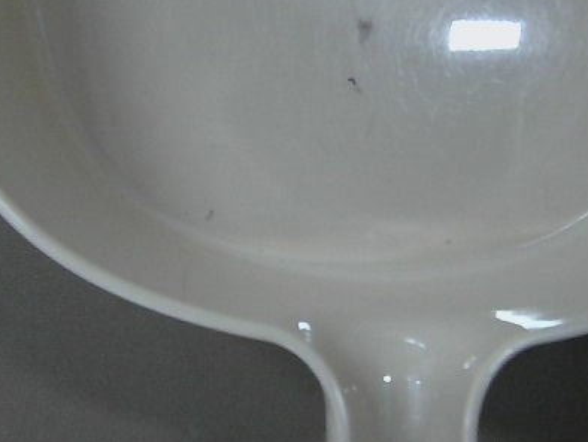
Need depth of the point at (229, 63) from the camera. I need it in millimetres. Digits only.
204
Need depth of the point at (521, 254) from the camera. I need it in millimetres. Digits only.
187
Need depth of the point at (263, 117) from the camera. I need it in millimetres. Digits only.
202
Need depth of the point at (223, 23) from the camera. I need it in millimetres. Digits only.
204
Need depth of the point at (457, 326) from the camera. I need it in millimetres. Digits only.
157
